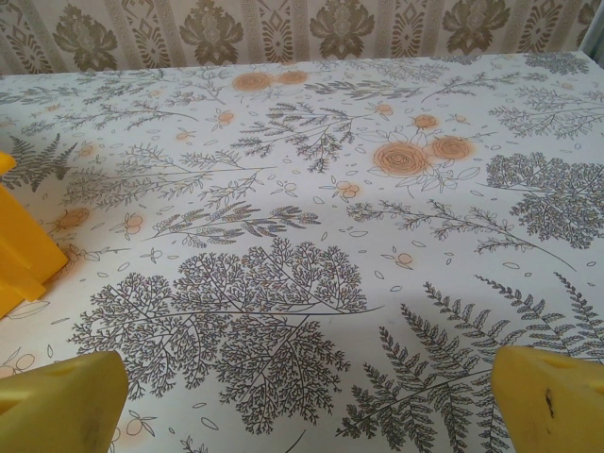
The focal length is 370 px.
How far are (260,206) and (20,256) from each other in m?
0.135

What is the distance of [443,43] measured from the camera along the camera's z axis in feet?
1.332

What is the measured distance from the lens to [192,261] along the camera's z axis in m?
0.220

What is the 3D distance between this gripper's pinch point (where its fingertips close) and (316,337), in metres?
0.093

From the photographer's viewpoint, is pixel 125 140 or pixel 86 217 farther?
pixel 125 140

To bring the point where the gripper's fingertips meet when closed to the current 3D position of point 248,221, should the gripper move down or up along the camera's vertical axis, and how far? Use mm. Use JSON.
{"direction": "up", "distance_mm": 39}

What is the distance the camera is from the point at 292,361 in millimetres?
176

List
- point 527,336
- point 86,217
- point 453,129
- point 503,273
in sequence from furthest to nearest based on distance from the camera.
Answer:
point 453,129 → point 86,217 → point 503,273 → point 527,336

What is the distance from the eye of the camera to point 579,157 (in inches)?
10.48

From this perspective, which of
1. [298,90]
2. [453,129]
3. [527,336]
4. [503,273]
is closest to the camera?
[527,336]

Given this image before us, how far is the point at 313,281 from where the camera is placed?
8.12 inches

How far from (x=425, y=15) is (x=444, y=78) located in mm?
87

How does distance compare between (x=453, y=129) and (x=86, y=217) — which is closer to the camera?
(x=86, y=217)

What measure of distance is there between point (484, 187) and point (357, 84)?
168 millimetres

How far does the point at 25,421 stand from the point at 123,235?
7.49 inches

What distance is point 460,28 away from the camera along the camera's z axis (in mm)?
394

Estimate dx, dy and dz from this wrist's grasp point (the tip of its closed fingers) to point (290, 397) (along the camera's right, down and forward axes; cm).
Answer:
(-0.8, 4.2, 7.2)

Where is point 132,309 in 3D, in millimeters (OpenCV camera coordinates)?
(-94, 45, 200)

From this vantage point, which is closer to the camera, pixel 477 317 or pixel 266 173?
pixel 477 317

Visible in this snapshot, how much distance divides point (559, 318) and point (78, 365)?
20.7cm

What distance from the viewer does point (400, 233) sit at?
22.7 centimetres

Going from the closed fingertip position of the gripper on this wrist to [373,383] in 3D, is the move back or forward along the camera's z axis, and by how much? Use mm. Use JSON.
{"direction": "forward", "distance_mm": 74}

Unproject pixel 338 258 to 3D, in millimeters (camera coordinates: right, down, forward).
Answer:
(20, 19, 217)

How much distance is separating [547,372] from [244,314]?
0.480ft

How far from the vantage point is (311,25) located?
39.3 cm

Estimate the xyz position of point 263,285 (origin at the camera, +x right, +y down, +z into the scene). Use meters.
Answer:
(-0.023, 0.033, 0.207)

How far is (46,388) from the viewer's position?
0.233 feet
